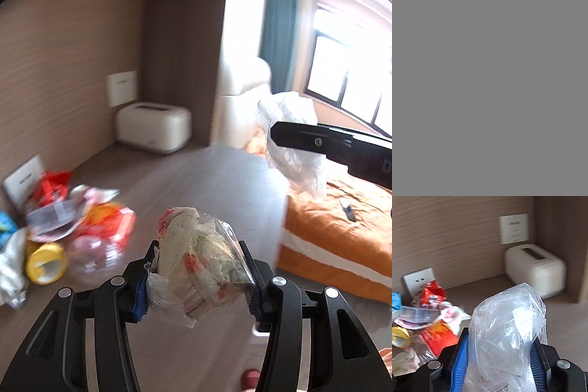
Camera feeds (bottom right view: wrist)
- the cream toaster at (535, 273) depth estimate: 37.0 centimeters.
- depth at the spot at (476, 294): 46.9 centimeters.
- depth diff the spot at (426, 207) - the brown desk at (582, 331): 5.2 centimeters.
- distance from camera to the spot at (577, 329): 31.9 centimeters.
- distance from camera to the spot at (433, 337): 29.5 centimeters.
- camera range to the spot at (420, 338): 29.5 centimeters.
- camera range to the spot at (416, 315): 32.0 centimeters.
